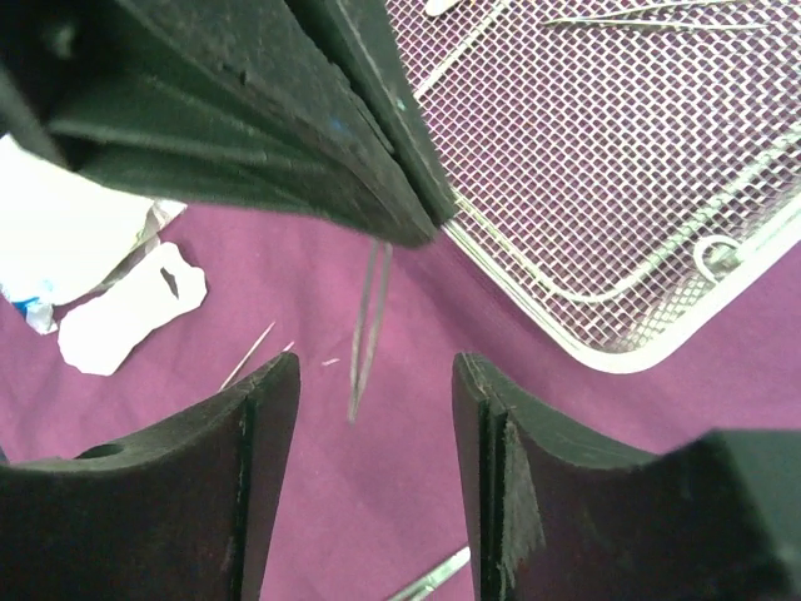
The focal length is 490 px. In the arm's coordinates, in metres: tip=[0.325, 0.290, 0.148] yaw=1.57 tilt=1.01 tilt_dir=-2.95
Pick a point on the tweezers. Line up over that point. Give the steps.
Tweezers: at (441, 575)
Spot straight below the gripper: (446, 357)
Offset right in the image ≈ -0.005 m
Offset up in the image ≈ -0.117 m
Image right, in the arm's axes = (cos(yaw), sin(yaw)) = (cos(1.57), sin(1.57)) = (0.001, 1.000)
Image up, in the arm's axes = (-sin(yaw), cos(yaw)) = (-1.000, 0.001)
Move = offset right · image right + offset up · image up = -0.005 · (0.001, 1.000) + (-0.117) · (-1.000, 0.001) = (0.117, -0.005) m
New position = tip + move = (0.325, 0.290) + (0.117, -0.005) = (0.442, 0.285) m
Length of the move = √(0.117² + (-0.005)²) = 0.117 m
Lined up to begin with (within 0.02 m)? 0.117 ≥ 0.02, so no
